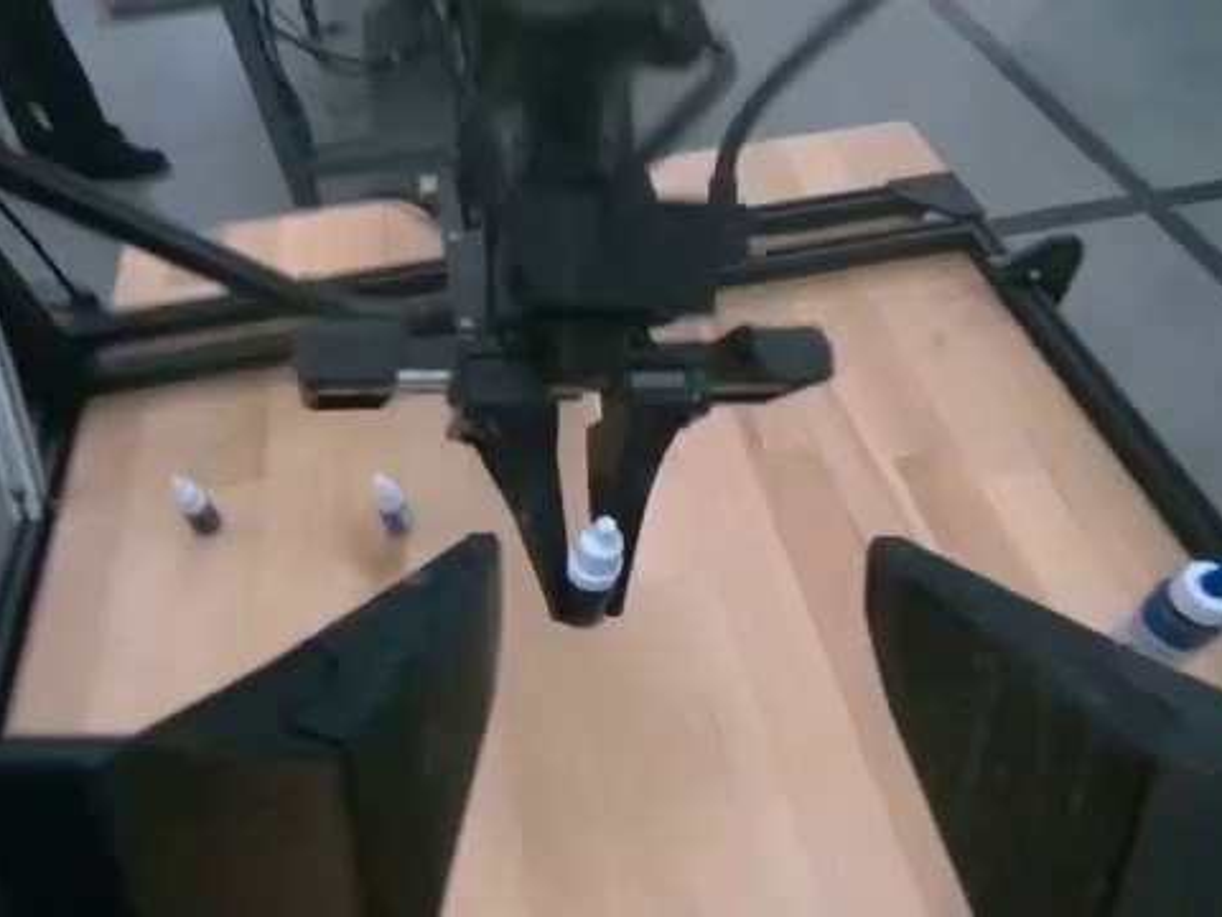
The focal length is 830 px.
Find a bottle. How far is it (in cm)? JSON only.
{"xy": [594, 559], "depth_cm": 25.6}
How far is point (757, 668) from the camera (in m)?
0.475
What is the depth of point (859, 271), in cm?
68.2
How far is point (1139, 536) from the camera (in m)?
0.516
